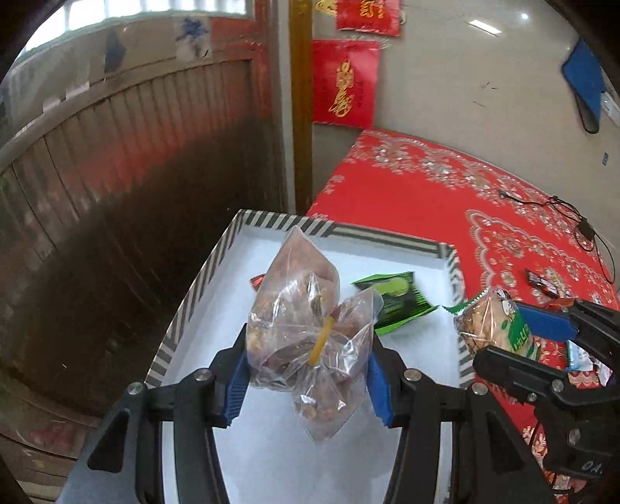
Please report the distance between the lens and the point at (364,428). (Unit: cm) 13.7 cm.
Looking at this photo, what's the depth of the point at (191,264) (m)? 0.386 m.
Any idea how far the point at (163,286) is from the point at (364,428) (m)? 0.337 m.
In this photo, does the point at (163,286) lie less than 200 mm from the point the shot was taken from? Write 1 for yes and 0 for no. 0
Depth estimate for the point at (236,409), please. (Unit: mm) 73 mm.
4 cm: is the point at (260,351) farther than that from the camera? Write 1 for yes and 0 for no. 1
